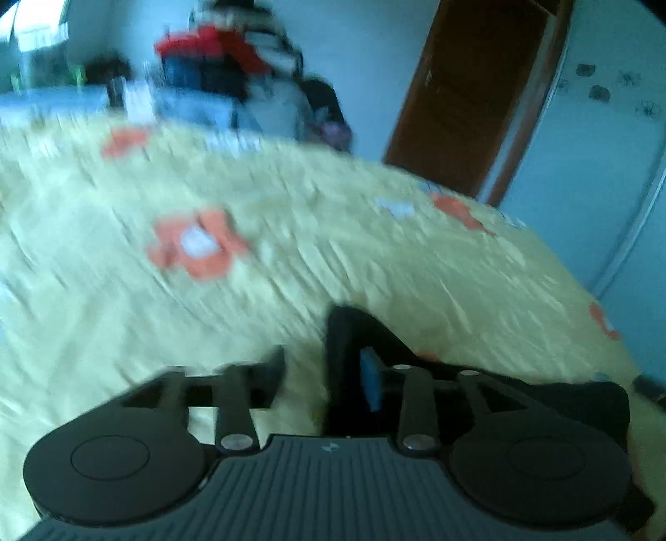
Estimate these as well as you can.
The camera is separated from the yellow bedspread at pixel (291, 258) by 238 mm.
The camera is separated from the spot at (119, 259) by 185 mm.
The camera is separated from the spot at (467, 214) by 435 mm.
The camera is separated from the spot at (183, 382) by 86 mm.
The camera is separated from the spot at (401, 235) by 315 mm.
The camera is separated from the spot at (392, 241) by 302 mm.
